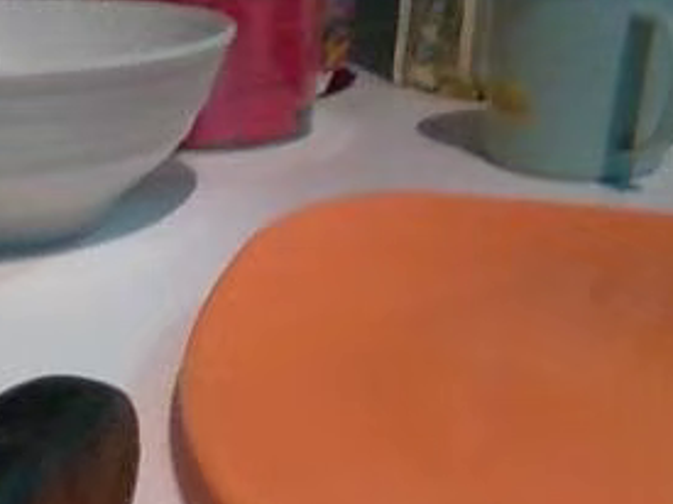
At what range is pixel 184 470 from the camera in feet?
0.673

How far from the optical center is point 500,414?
223 millimetres

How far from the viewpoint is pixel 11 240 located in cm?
33.2

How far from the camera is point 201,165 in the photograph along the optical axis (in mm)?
439

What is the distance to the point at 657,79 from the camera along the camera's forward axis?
39.6 centimetres

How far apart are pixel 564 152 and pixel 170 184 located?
165 mm

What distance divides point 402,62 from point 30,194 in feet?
1.072

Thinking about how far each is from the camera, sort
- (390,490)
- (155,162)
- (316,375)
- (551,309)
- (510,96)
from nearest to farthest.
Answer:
(390,490) < (316,375) < (551,309) < (155,162) < (510,96)

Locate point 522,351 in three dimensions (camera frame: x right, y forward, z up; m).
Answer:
(0.049, 0.256, -0.026)

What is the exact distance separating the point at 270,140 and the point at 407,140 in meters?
0.068

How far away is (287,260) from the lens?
0.286 meters

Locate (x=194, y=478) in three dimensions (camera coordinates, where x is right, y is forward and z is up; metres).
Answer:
(-0.029, 0.202, -0.047)

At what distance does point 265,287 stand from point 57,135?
8.3 cm

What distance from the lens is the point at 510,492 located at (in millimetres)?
189

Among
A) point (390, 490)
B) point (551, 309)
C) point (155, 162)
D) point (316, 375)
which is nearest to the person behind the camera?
point (390, 490)

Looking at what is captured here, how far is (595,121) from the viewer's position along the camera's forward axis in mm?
410

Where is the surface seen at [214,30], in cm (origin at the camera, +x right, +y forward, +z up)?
(-4.5, 37.8, 8.2)

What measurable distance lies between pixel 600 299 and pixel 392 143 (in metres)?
0.211

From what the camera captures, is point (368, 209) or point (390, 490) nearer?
point (390, 490)

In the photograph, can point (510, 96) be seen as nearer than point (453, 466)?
No

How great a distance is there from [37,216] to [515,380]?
0.168m

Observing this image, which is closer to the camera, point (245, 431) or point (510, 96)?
point (245, 431)

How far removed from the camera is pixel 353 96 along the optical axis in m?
0.572
